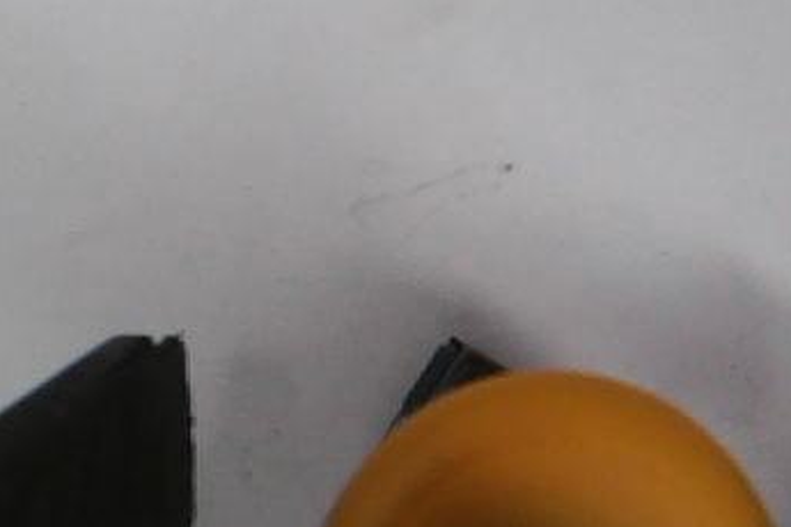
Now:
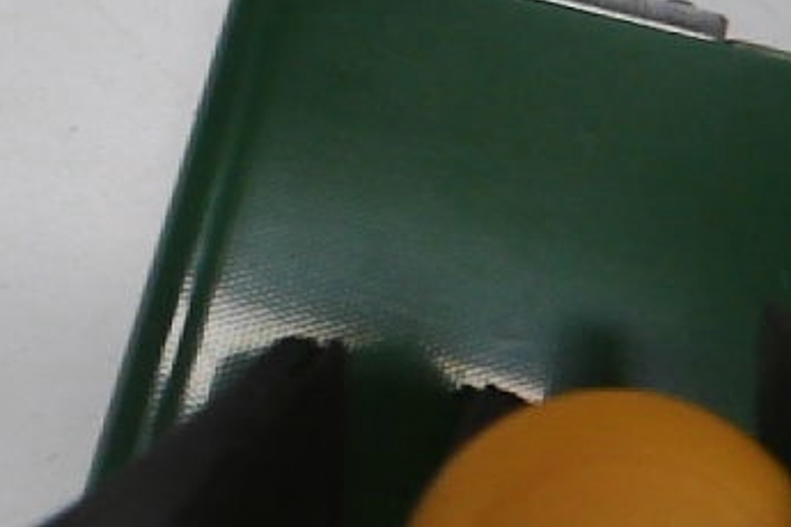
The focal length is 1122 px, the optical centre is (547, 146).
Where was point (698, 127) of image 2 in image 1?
out of view
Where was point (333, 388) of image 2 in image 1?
on the gripper
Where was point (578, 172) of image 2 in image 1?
out of view
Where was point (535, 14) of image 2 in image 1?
out of view
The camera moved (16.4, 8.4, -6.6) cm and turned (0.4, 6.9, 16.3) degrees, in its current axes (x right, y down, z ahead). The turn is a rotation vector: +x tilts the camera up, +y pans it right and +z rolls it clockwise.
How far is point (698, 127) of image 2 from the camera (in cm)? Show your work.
Match in image 1: out of view, so can't triangulate
Depth by eye ≈ 18.1 cm
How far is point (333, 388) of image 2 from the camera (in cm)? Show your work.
Match in image 1: it moves with the camera, so can't triangulate
Depth by eye ≈ 12.8 cm
